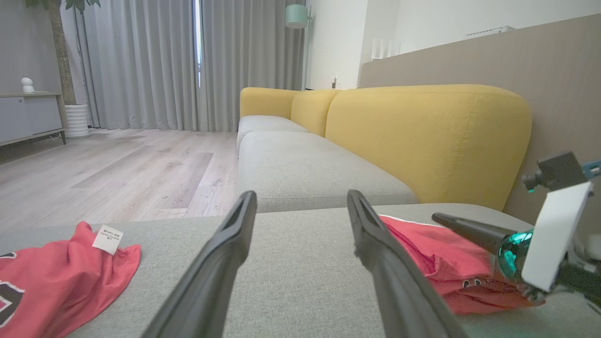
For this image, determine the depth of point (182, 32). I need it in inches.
About 119 in
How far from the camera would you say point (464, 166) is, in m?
About 0.68 m
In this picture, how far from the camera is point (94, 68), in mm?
About 2891 mm
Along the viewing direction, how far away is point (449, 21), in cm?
About 132 cm
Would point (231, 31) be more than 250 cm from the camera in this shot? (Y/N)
Y
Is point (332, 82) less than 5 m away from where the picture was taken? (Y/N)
Y
